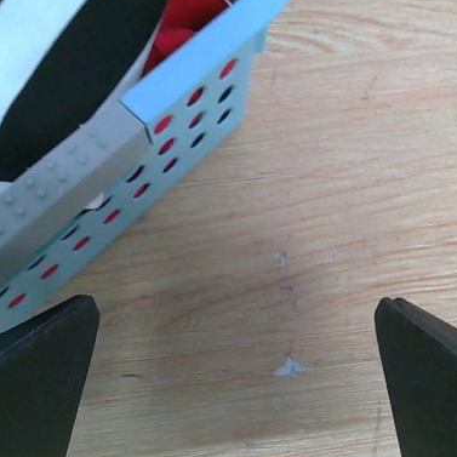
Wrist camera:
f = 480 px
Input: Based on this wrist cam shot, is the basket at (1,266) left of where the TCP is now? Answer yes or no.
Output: Yes
